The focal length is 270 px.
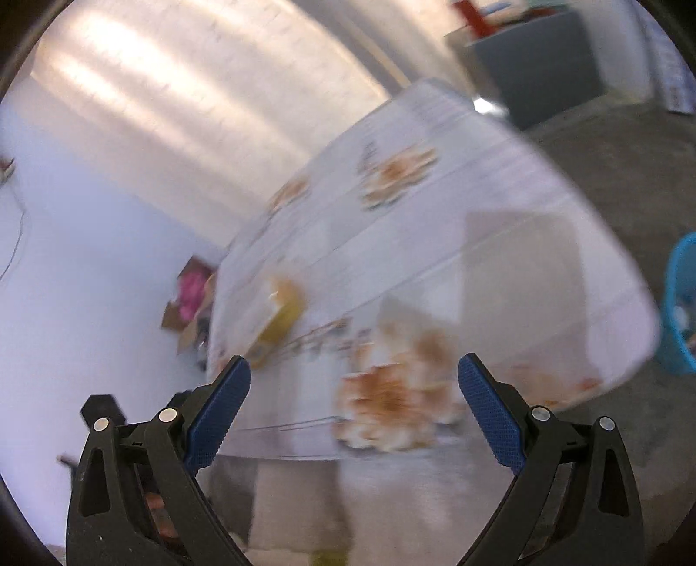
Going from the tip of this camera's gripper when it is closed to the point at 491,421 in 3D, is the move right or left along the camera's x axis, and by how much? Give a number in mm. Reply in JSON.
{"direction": "right", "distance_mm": 47}

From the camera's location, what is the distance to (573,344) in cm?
11.9

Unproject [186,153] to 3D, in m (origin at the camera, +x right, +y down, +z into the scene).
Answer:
(-0.792, -0.628, 0.963)

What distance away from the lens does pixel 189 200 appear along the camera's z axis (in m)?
1.136

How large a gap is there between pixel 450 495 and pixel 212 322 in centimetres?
57.5

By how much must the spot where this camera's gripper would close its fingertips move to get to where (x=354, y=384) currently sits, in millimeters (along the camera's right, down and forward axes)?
(-1, 48, 95)

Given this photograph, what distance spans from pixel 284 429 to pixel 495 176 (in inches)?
13.25

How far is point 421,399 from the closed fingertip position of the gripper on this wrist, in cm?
7.9

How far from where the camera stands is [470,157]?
0.772 ft

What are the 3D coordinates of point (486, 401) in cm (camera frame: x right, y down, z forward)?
(4.8, 4.1, 8.2)

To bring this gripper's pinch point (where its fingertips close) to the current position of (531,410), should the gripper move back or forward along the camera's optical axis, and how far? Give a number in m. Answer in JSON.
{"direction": "back", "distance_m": 0.063}

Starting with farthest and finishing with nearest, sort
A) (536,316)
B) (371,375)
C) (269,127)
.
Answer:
(269,127), (371,375), (536,316)

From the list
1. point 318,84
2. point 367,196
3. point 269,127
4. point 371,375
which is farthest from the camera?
point 269,127

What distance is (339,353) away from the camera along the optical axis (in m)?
0.253

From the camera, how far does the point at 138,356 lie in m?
1.123

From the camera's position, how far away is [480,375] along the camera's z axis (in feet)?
0.299

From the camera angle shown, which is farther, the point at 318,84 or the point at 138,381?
the point at 138,381

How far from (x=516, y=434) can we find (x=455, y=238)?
180 millimetres

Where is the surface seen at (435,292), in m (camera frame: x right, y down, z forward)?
(0.064, 0.004, 0.207)

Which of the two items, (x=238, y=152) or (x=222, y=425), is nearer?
(x=222, y=425)

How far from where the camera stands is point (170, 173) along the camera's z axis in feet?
3.327

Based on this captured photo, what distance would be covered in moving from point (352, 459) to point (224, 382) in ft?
0.527

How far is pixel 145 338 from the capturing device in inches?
47.30

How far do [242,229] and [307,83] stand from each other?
635 millimetres

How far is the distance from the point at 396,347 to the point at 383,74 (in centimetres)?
101.6

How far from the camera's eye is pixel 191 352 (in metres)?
1.398

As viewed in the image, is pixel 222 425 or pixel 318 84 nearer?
pixel 222 425
